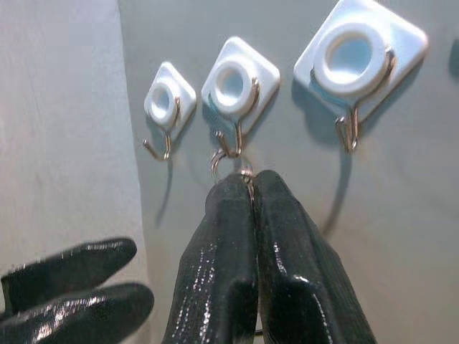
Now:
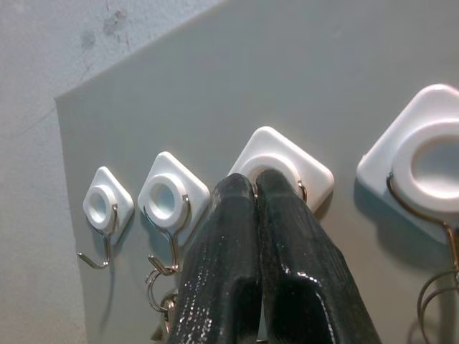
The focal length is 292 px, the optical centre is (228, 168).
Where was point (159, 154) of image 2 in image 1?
[228, 40]
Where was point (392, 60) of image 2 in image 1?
out of view
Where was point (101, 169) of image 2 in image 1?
[164, 65]
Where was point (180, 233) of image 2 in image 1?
[245, 118]
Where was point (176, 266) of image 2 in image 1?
[239, 151]
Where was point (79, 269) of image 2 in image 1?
[137, 167]
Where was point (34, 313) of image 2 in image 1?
[94, 212]
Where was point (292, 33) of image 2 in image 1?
out of view
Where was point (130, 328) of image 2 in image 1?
[185, 219]
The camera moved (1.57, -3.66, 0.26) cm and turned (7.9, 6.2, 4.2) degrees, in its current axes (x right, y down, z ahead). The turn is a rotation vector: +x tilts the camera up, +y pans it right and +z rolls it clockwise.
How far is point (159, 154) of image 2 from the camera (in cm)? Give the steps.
In image 1: (228, 40)
Lens distortion: small
Without the rotation = (228, 40) rotated by (-7.9, -6.2, -4.2) degrees = (189, 86)
Disparity in y = 86 - 154 = -68 px
Pixels from centre = 86 - 168 = -82 px
Depth = (focal length * move down - pixels from centre * move ahead) / disparity = (292 * (-3.66) - (-82) * 0.26) / (-68) = (-1068.72 - (-21.32)) / (-68) = -1047.4 / (-68) = 15.4 cm
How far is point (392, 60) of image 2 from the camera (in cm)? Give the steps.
In image 1: out of view, so can't triangulate
Depth by eye ~ 9.1 cm
